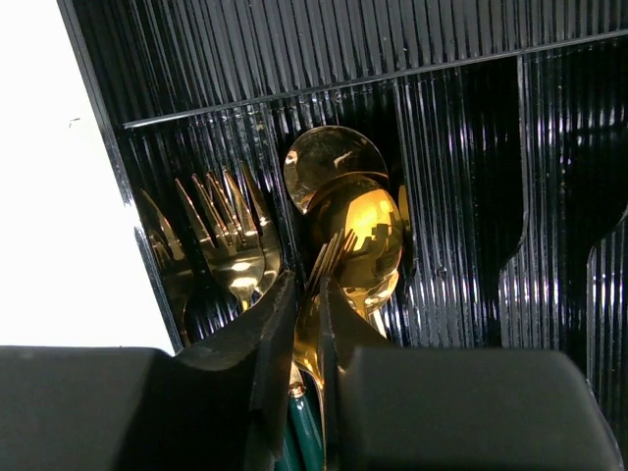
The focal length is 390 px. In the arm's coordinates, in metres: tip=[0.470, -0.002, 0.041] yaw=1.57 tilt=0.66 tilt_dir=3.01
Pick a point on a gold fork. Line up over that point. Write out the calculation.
Gold fork: at (334, 253)
Spot straight below the gripper: (307, 282)
Error right in the image ≈ 0.010 m
Error up in the image ≈ 0.011 m
Image right, in the arm's axes = (cos(yaw), sin(yaw)) = (cos(1.57), sin(1.57)) = (0.001, 1.000)
Image up, in the arm's axes = (-sin(yaw), cos(yaw)) = (-1.000, 0.001)
Move = error right × image right + error up × image up = 0.010 × (0.001, 1.000) + 0.011 × (-1.000, 0.001) = (-0.011, 0.010) m
Target = tip + move = (0.470, -0.002) + (-0.011, 0.010) = (0.459, 0.008) m
Length of the move = √((-0.011)² + 0.010²) = 0.015 m
Lined up before moving (within 0.02 m)? 0.015 < 0.02, so yes
